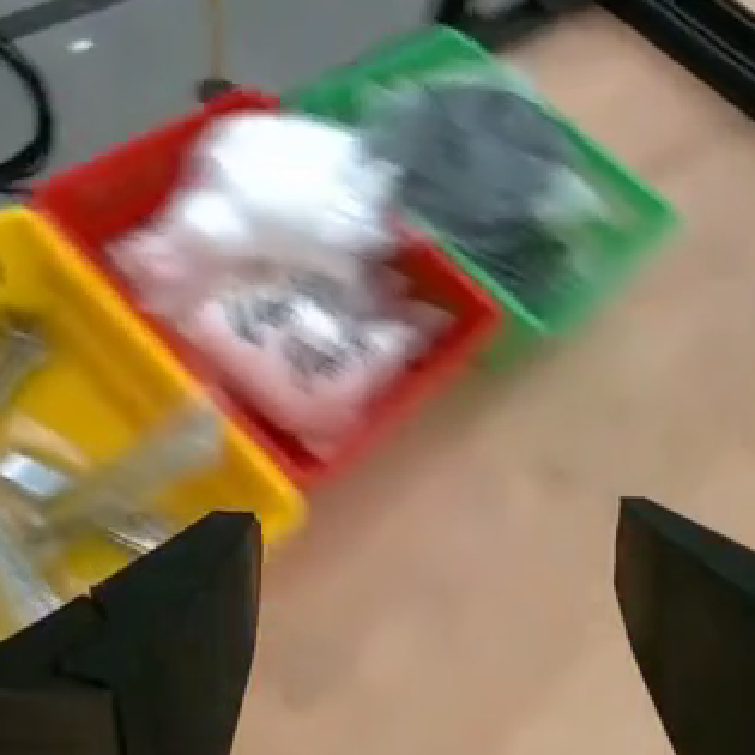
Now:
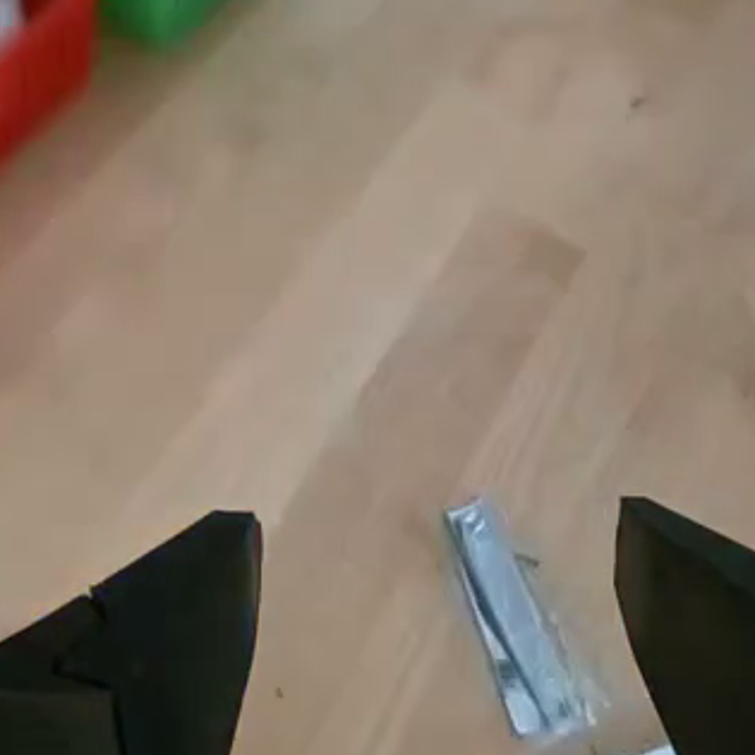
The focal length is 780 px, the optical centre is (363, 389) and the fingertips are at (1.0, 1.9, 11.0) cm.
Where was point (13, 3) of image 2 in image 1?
[418, 344]
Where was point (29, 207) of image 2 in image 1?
[361, 512]
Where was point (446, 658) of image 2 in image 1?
out of view
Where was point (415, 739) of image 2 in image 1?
out of view
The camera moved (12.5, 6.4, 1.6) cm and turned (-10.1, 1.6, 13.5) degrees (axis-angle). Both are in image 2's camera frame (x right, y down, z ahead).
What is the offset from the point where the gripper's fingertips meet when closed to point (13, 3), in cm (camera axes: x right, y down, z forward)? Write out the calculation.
In image 1: (418, 344)
Lens distortion: small
Without the rotation = (418, 344) rotated by (10.1, -1.6, -13.5) degrees = (369, 195)
Disparity in x = 369 − 13 = 356 px
Pixels from centre = 369 − 363 = 6 px
Depth = (focal length × move right − pixels from centre × move ahead) / disparity = (780 × 12.5 − 6 × 1.6) / 356 = (9750 − 9.6) / 356 = 9740.4 / 356 = 27.4 cm
Right of the camera ≈ -12.5 cm
Down from the camera ≈ -13.7 cm
Offset = (right, down, depth) − fingertips = (-12.5, -13.7, 27.4) − (1.0, 1.9, 11.0) = (-13.5, -15.6, 16.4) cm
Between the fingers? no
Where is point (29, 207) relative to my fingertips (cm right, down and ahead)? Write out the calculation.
In image 1: (361, 512)
Lens distortion: small
Without the rotation = (361, 512) rotated by (10.1, -1.6, -13.5) degrees = (352, 374)
Disparity in x = 352 − 29 = 323 px
Pixels from centre = 352 − 363 = -11 px
Depth = (focal length × move right − pixels from centre × move ahead) / disparity = (780 × 12.5 − (-11) × 1.6) / 323 = (9750 − (-17.6)) / 323 = 9767.6 / 323 = 30.2 cm
Right of the camera = (x − centre x) × depth / focal length = (29 − 363) × 30.2 / 780 = -12.9 cm
Down from the camera = (y − centre y) × depth / focal length = (207 − 389) × 30.2 / 780 = -7.0 cm
Offset = (right, down, depth) − fingertips = (-12.9, -7.0, 30.2) − (1.0, 1.9, 11.0) = (-13.9, -8.9, 19.2) cm
Between the fingers? no
